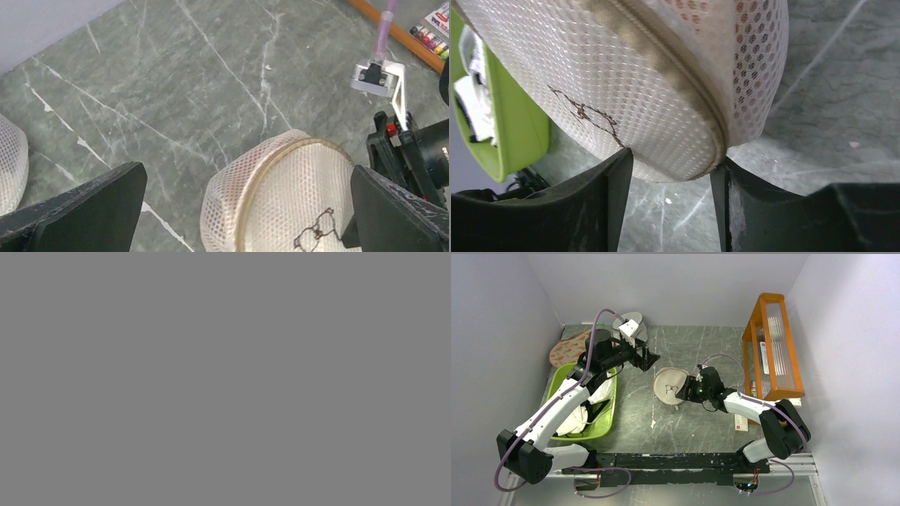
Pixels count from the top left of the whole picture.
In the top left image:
For the fingers to line up with the black bra icon @ (313, 231), the hand should shift 2 inches right.
Moving straight along its axis, the tool tip reaches the level of the black bra icon @ (313, 231) after 3 inches.
